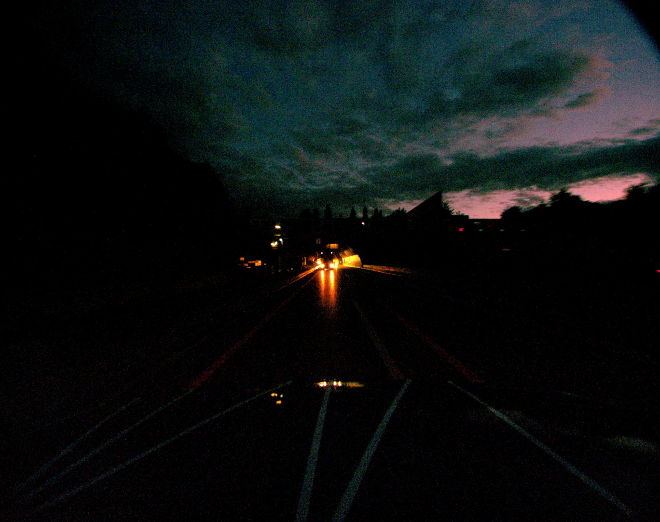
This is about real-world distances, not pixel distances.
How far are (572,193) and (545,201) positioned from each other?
432 cm

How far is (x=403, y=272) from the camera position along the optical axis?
2012 centimetres

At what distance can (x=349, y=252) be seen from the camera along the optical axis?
67.1 m

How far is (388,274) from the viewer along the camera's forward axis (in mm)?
24760

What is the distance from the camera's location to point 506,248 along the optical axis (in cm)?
1513

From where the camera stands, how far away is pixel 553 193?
4810 cm

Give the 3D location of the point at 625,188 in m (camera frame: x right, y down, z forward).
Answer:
(45.89, -11.61, 36.17)

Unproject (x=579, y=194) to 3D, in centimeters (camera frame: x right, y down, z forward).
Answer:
(5024, -1387, 4694)

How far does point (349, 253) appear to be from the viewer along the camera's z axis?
225ft

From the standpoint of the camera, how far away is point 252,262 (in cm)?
2065

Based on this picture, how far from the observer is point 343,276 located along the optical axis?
2394 centimetres

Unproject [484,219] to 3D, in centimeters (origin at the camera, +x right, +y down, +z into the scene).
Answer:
(2651, -757, 4001)

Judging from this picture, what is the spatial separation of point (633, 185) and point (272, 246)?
64.0 m

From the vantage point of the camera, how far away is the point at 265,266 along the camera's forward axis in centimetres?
2701

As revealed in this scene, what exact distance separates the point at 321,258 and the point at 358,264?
10.6 m
